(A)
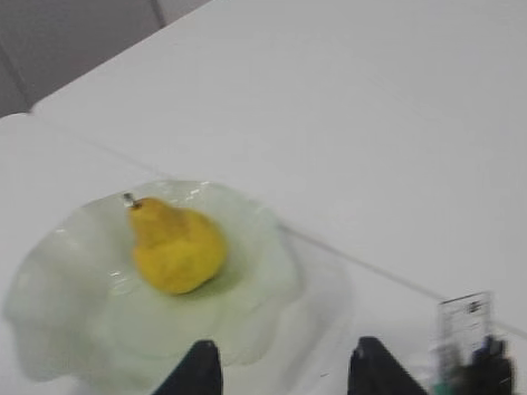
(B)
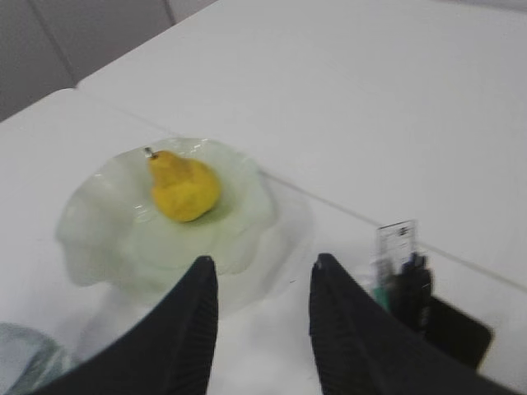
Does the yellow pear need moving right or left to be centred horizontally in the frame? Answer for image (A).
Right

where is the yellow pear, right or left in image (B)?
Left

